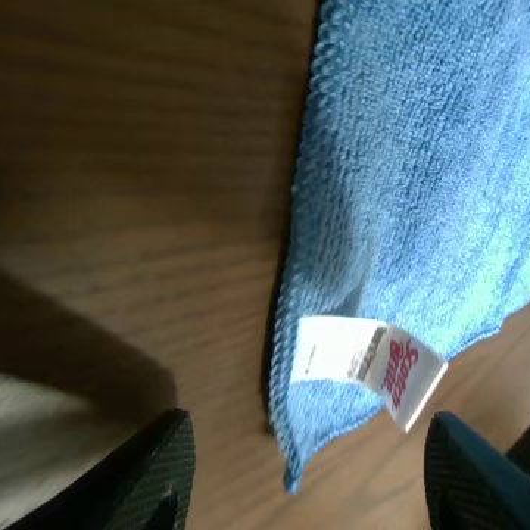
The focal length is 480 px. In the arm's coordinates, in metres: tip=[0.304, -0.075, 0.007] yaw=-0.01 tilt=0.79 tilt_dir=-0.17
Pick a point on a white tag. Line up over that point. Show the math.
White tag: at (352, 351)
Spot straight below the gripper: (232, 376)
Gap right in the image ≈ 0.026 m
Gap up in the image ≈ -0.001 m
Image right, in the arm's axes = (cos(yaw), sin(yaw)) = (cos(-0.01), sin(-0.01)) = (1.000, -0.010)
Image up, in the arm's axes = (-sin(yaw), cos(yaw)) = (0.010, 1.000)
Move = gap right * image right + gap up * image up = 0.026 * (1.000, -0.010) + (-0.001) * (0.010, 1.000) = (0.026, -0.001) m
Target = tip + move = (0.304, -0.075) + (0.026, -0.001) = (0.330, -0.076) m
Length of the move = sqrt(0.026^2 + (-0.001)^2) = 0.026 m
Lined up already (within 0.02 m)? 0.026 >= 0.02, so no
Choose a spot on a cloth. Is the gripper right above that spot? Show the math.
Cloth: at (486, 103)
Spot straight below the gripper: (232, 376)
Gap right in the image ≈ 0.088 m
Gap up in the image ≈ 0.047 m
Image right, in the arm's axes = (cos(yaw), sin(yaw)) = (cos(-0.01), sin(-0.01)) = (1.000, -0.010)
Image up, in the arm's axes = (-sin(yaw), cos(yaw)) = (0.010, 1.000)
Move = gap right * image right + gap up * image up = 0.088 * (1.000, -0.010) + 0.047 * (0.010, 1.000) = (0.088, 0.046) m
Target = tip + move = (0.304, -0.075) + (0.088, 0.046) = (0.392, -0.029) m
Length of the move = sqrt(0.088^2 + 0.046^2) = 0.099 m
Lined up (within 0.02 m)? 0.099 >= 0.02, so no
